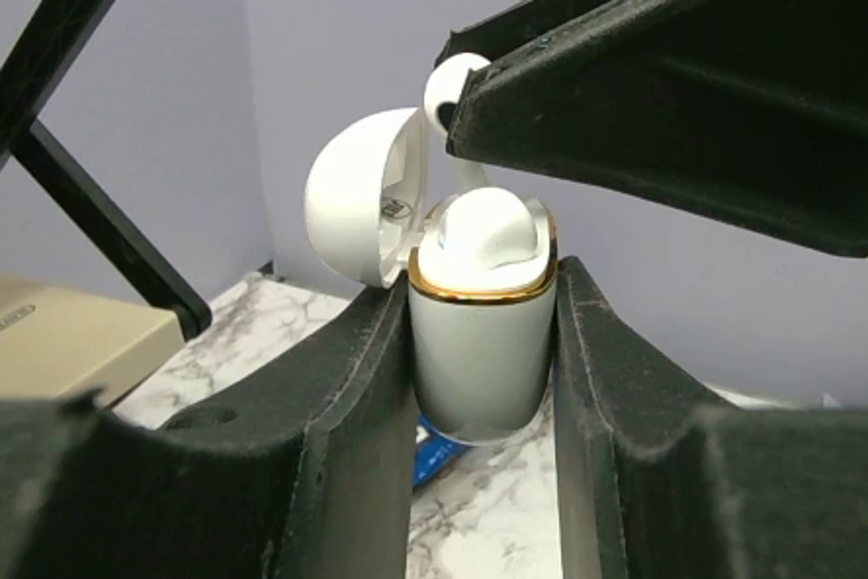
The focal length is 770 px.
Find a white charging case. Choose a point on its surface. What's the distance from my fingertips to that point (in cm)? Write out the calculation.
Where the fingertips would meet: at (488, 276), depth ≈ 14.9 cm
White charging case: at (474, 257), depth ≈ 11.0 cm
Ahead = object depth − fingertip depth = 11.0 − 14.9 = -3.9 cm
Right of the fingertips ≈ 0.0 cm
Down from the fingertips ≈ -0.8 cm
Straight-line distance = √(ahead² + right² + down²) = √((-3.9)² + 0.0² + (-0.8)²) = 4.0 cm
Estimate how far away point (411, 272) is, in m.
0.113
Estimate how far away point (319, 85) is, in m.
0.854
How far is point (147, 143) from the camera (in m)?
0.765
